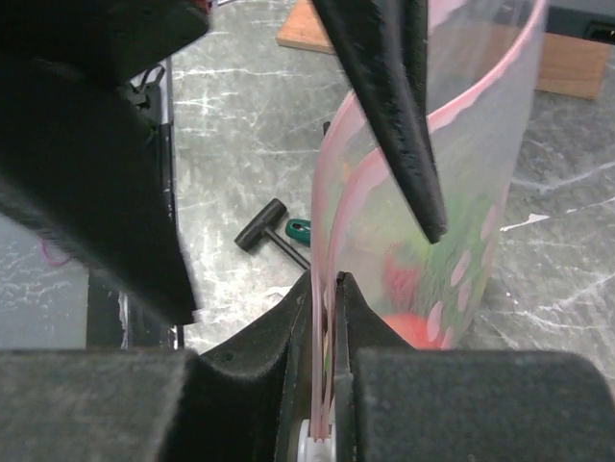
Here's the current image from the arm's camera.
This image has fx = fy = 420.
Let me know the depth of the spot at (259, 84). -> Approximately 614 mm
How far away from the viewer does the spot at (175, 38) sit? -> Approximately 128 mm
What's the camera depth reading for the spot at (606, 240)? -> Approximately 404 mm
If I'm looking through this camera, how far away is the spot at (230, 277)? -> Approximately 509 mm
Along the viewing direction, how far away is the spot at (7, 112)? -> Approximately 99 mm
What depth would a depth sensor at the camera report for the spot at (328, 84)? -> Approximately 580 mm
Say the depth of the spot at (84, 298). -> Approximately 552 mm
